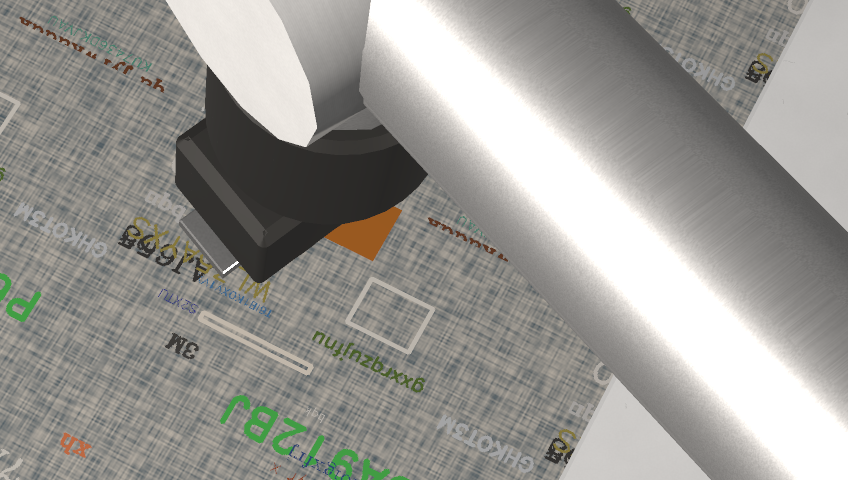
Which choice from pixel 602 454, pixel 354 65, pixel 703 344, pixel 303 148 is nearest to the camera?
pixel 703 344

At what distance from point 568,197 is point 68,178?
1.311m

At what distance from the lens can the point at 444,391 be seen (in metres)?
1.815

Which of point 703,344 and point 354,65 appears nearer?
point 703,344

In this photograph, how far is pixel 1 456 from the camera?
5.830 ft

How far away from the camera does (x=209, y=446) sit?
178.8 cm

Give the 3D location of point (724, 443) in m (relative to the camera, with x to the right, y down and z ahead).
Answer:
(0.066, 0.044, 0.571)

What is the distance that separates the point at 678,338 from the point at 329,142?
6.45 inches

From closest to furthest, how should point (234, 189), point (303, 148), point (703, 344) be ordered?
1. point (703, 344)
2. point (303, 148)
3. point (234, 189)

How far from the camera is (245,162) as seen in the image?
74.3 cm

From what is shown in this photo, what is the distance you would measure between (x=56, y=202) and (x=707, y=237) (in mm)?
1324

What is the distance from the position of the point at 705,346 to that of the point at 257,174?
21.1 centimetres

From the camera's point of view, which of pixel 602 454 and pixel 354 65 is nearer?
pixel 354 65

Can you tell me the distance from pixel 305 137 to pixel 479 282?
1214mm

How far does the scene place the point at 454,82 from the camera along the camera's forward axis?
1.973 ft

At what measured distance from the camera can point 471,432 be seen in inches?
70.99

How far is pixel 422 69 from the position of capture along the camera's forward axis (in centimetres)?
60.7

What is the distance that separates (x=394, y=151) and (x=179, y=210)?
45.48 inches

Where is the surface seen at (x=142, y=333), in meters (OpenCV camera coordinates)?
(-0.196, 0.065, 1.820)

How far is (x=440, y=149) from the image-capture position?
2.000 ft

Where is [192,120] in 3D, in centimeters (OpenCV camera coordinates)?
(-16.7, -8.6, 189.0)

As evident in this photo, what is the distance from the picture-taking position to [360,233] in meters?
1.860
